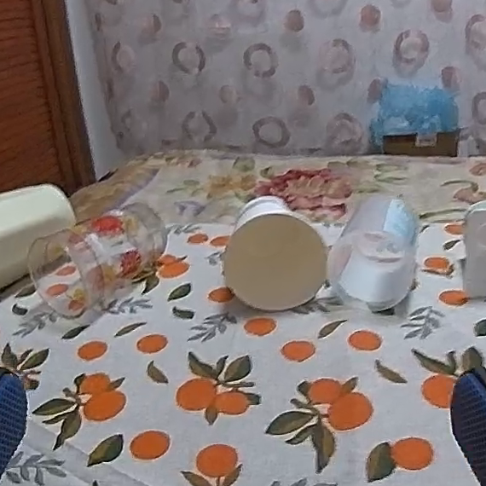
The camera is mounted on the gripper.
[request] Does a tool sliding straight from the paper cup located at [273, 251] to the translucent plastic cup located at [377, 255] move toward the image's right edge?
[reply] Yes.
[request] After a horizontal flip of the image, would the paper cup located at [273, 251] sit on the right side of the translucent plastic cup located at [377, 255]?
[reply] Yes.
